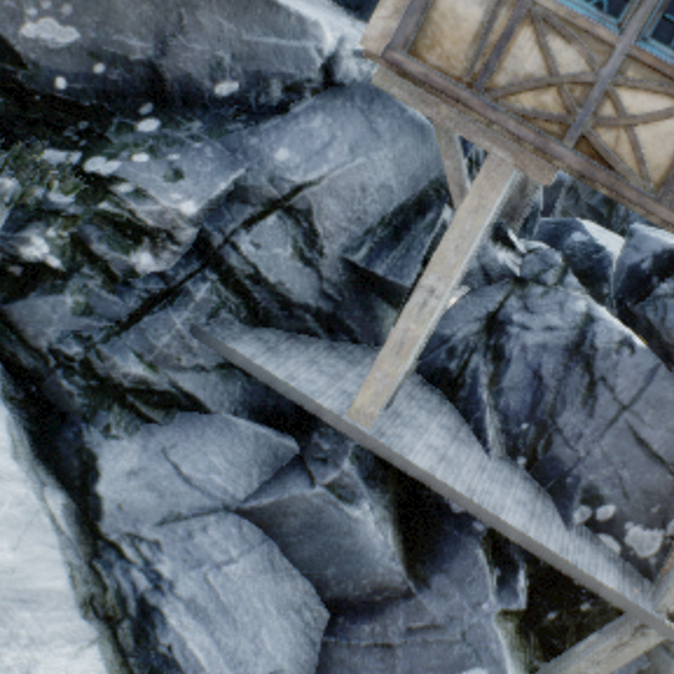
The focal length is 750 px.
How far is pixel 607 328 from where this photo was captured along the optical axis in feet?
26.3

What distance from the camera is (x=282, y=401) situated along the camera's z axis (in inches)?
339

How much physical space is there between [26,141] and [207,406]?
2956 mm

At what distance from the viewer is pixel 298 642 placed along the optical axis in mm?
7615

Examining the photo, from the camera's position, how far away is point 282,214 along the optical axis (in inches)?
292

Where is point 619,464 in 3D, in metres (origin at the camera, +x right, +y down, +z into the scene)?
(2.89, 1.30, 7.43)

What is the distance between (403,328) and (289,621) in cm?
301

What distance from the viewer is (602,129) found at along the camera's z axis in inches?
218

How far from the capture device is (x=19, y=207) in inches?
270

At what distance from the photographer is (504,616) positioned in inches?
270

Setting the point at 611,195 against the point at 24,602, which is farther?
the point at 24,602

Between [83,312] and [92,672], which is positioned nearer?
[92,672]

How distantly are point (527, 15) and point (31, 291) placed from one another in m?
4.86

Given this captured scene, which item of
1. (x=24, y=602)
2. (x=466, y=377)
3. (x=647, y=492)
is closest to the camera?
(x=24, y=602)

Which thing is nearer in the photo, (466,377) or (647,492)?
(647,492)

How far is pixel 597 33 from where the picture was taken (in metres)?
5.34

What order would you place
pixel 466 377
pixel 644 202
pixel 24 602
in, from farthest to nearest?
1. pixel 466 377
2. pixel 24 602
3. pixel 644 202

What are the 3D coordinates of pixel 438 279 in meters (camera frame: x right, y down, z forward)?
(0.93, -0.52, 6.57)

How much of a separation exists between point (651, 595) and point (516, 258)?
14.5ft

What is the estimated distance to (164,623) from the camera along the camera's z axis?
7.24 metres

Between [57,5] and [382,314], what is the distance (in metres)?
4.33

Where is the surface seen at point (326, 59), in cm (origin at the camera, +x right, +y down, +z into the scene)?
(-8, -273, 722)

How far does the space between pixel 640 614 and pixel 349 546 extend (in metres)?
2.74
